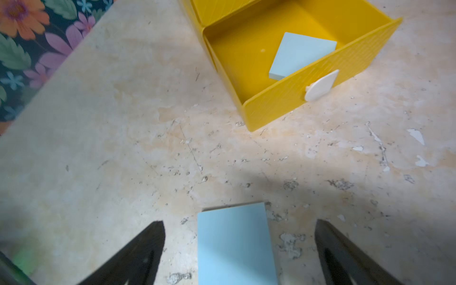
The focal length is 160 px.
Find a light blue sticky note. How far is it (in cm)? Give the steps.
Location: (235, 248)
Edges: (197, 245), (271, 243)
Span in the image = sqrt((271 - 197)**2 + (245 - 243)**2) = 74 px
Actual span ~ 7.5 cm
Distance from the camera = focal length * actual span / span in the image = 160 * 7.5 / 74 = 16.2 cm
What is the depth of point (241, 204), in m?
0.183
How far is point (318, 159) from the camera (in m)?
0.186
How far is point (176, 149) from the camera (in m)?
0.224
